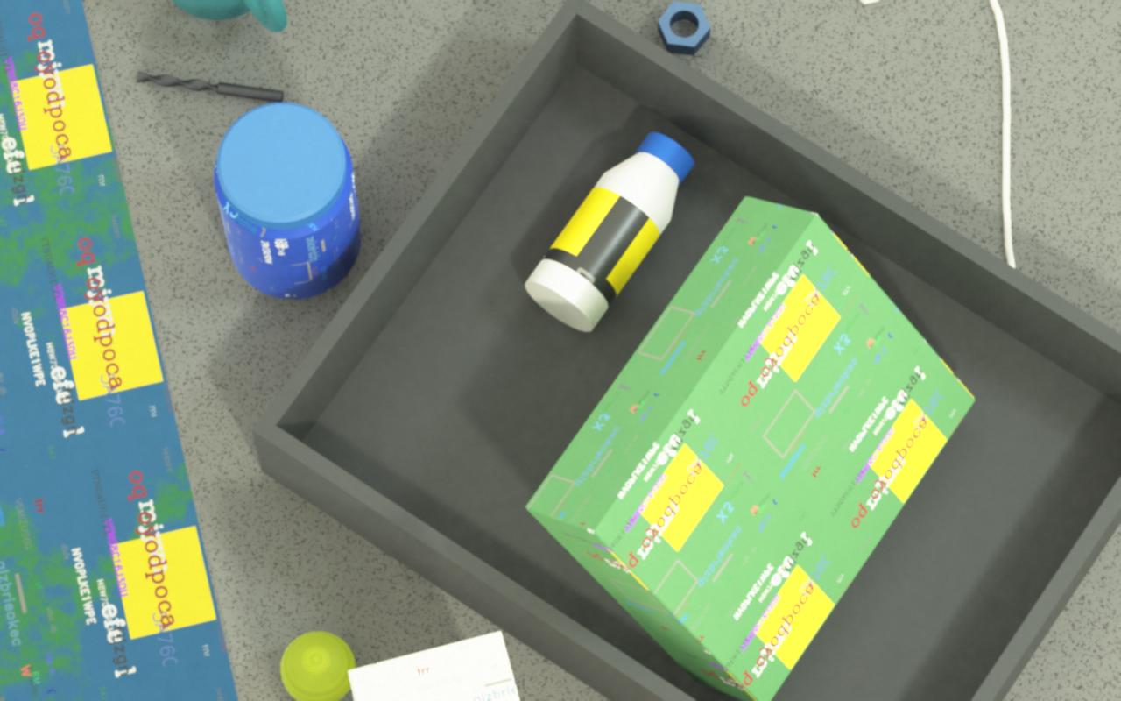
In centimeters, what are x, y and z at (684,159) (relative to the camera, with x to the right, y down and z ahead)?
(6.8, -10.4, 241.3)

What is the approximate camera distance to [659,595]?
7.381 feet

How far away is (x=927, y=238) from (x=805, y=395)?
134 mm

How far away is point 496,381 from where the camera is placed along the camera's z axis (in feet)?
7.90

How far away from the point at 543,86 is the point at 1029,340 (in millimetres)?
299

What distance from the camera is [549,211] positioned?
2.44m

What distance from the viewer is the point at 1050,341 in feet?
7.82

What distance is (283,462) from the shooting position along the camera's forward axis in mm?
2344

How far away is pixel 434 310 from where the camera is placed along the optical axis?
242.1 centimetres

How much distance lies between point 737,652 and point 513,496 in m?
0.17

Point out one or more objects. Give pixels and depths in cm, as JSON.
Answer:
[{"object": "ball", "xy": [317, 667], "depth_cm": 232.0}]

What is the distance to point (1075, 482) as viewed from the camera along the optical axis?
2387mm

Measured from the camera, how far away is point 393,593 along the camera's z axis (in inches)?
93.43

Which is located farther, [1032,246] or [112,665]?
[112,665]

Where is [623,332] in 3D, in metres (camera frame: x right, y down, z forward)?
(0.035, -0.010, 2.416)

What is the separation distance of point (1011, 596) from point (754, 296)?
0.24m

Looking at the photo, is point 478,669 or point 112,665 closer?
point 478,669

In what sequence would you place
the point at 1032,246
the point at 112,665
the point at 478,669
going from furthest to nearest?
the point at 112,665
the point at 1032,246
the point at 478,669
